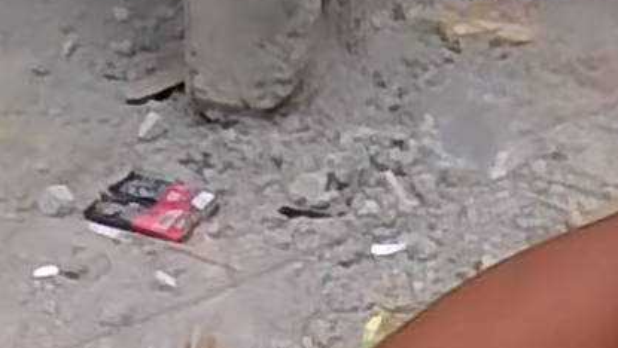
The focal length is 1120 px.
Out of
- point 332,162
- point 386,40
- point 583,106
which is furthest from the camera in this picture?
point 386,40

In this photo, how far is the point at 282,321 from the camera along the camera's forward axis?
861 mm

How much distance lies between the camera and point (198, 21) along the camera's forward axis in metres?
1.119

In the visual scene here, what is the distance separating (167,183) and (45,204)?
0.390ft

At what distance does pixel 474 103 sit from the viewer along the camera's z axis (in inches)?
49.65

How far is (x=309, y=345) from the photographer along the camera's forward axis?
0.827m

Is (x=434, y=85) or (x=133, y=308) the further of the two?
(x=434, y=85)

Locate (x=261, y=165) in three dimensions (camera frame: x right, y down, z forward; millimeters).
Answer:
(-47, -8, 1104)

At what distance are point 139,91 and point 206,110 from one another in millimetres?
142

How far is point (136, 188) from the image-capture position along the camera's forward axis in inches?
41.42

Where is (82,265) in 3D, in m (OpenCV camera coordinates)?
(-0.188, 0.076, 0.929)

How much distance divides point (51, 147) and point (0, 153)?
0.063 meters

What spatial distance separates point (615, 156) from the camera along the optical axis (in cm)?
117.0

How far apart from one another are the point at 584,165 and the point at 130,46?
60.3cm

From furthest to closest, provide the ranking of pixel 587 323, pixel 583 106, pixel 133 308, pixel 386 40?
pixel 386 40, pixel 583 106, pixel 133 308, pixel 587 323

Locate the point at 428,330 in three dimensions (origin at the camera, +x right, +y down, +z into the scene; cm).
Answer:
(3.6, 4.7, 33.7)

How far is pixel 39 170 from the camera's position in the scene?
1.074 m

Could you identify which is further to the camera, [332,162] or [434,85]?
[434,85]

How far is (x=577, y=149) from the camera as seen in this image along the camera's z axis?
1167 millimetres

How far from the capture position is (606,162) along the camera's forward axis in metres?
1.155

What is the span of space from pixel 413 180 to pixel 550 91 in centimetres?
32.7

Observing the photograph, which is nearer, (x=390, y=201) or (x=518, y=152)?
(x=390, y=201)

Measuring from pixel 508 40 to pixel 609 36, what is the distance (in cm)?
15.0
